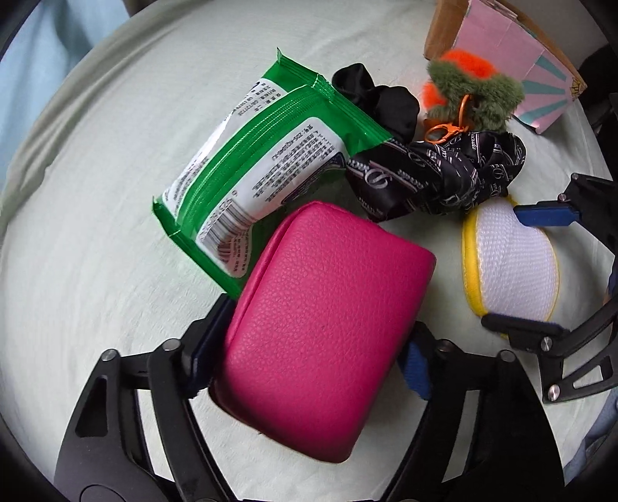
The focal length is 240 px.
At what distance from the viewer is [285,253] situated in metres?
0.08

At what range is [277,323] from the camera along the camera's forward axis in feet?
0.25

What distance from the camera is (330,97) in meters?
0.09

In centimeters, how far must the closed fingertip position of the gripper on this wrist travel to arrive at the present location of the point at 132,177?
15.4

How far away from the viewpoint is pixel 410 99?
12.2cm

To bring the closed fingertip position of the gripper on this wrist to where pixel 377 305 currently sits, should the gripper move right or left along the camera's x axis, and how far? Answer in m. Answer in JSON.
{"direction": "right", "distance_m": 0.024}

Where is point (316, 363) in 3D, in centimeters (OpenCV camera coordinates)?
(0.3, 4.0, 7.0)

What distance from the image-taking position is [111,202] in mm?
132

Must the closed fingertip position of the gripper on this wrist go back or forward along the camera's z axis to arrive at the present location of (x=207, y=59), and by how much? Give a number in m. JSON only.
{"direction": "forward", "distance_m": 0.033}

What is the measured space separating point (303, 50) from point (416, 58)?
0.360 ft

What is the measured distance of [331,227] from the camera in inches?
3.37

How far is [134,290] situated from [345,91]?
18.0 centimetres

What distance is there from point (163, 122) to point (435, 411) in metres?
0.23

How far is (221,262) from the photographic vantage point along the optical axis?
0.307ft

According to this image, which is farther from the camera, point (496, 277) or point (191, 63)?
point (191, 63)

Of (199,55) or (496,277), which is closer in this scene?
(496,277)

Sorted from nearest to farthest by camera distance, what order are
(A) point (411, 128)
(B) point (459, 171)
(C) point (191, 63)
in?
(B) point (459, 171)
(A) point (411, 128)
(C) point (191, 63)

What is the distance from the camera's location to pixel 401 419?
0.329 ft

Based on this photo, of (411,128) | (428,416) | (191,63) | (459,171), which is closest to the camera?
(428,416)

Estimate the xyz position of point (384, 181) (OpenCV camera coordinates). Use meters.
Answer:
(0.032, -0.025, 0.091)

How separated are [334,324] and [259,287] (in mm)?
29

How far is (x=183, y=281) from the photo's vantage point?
0.12 meters

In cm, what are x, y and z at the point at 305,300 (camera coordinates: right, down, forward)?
(-0.1, 1.9, 7.8)

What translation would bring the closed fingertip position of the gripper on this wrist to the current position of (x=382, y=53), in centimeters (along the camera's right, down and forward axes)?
(7.1, -21.2, 3.0)

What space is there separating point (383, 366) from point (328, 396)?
2.2cm

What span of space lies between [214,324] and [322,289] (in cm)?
4.4
